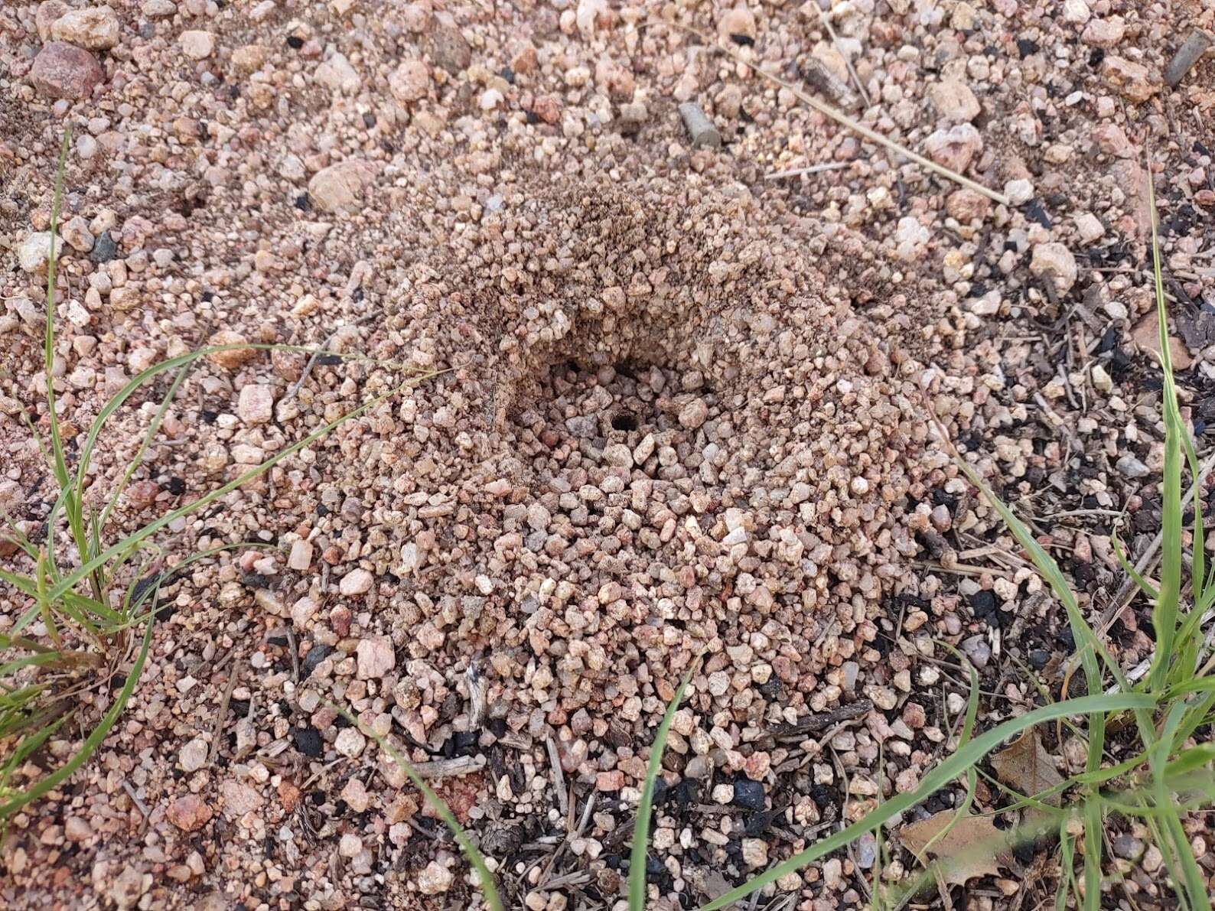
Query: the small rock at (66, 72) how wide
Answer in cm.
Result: 2 centimeters.
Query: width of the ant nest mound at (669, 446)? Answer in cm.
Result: 15 centimeters.
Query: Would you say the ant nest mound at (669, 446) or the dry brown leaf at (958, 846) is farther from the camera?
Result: The ant nest mound.
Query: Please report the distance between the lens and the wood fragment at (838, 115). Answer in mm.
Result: 350 millimeters.
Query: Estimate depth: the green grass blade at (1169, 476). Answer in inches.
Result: 10 inches.
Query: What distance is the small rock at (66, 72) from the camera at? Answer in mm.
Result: 341 millimeters.
